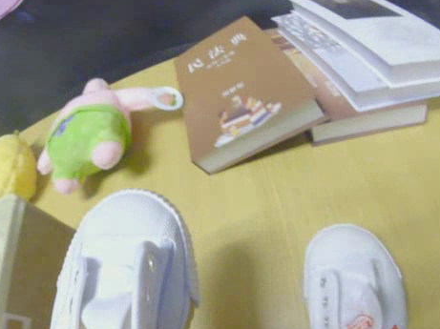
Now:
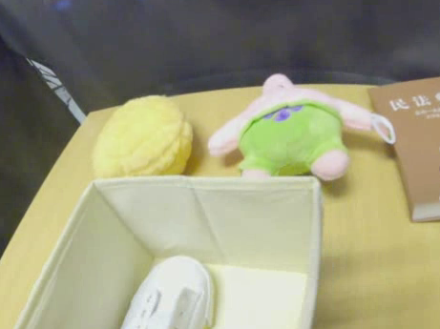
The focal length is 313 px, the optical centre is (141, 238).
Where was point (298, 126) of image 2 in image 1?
[72, 133]
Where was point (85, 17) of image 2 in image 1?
out of view
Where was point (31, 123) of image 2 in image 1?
out of view
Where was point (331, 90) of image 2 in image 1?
[143, 74]
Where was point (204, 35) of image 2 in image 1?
[37, 63]
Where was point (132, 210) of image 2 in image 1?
out of view
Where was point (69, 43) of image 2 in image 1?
out of view
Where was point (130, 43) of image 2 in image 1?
out of view
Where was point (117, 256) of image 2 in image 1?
out of view
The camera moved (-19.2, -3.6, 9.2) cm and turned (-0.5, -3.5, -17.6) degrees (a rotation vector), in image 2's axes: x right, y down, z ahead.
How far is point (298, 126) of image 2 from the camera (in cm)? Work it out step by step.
In image 1: (72, 133)
Lens distortion: too large to triangulate
Estimated depth ≈ 29.9 cm
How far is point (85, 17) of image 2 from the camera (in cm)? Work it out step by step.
In image 1: out of view, so can't triangulate
Estimated depth ≈ 54.7 cm
